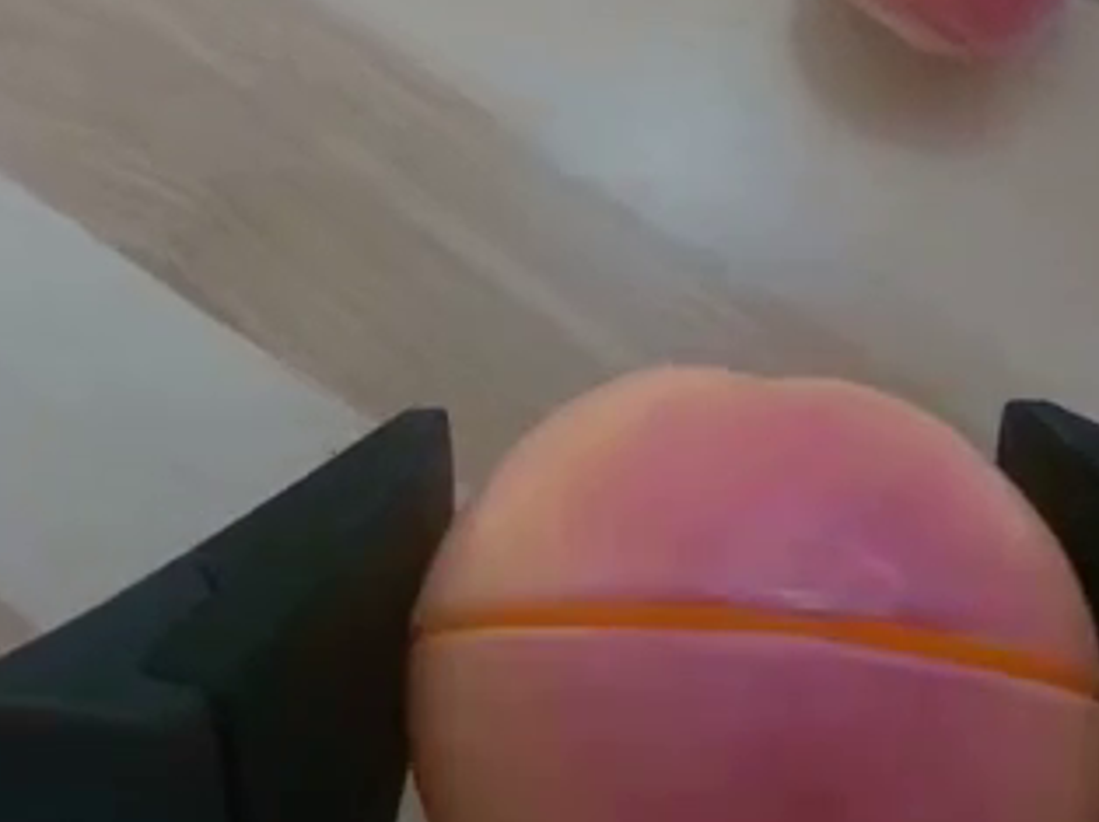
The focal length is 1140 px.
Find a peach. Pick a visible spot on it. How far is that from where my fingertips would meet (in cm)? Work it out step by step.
Where the fingertips would meet: pixel (731, 445), depth ≈ 10.9 cm
Peach: pixel (761, 669), depth ≈ 7.0 cm
Ahead = object depth - fingertip depth = 7.0 - 10.9 = -3.9 cm
Right of the fingertips ≈ -0.2 cm
Down from the fingertips ≈ 0.7 cm
Distance = √(ahead² + right² + down²) = √((-3.9)² + (-0.2)² + 0.7²) = 4.0 cm
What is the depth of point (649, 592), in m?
0.073
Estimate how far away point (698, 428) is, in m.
0.081
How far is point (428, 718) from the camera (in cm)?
7.8
